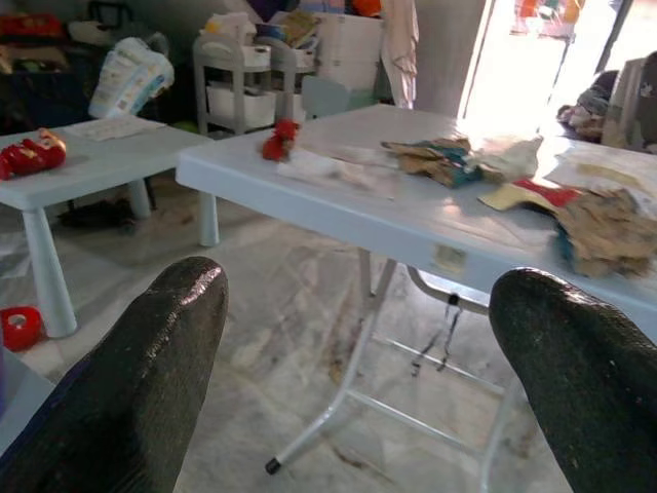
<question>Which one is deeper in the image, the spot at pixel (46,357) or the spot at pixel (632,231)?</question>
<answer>spot at pixel (46,357)</answer>
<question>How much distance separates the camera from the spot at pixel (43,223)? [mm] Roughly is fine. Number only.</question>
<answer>1078</answer>
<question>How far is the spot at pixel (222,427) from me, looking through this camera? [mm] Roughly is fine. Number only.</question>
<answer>1003</answer>
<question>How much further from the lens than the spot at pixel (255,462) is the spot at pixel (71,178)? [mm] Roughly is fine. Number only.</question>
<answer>196</answer>
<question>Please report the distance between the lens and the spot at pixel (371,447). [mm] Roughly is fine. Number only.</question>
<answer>998</answer>
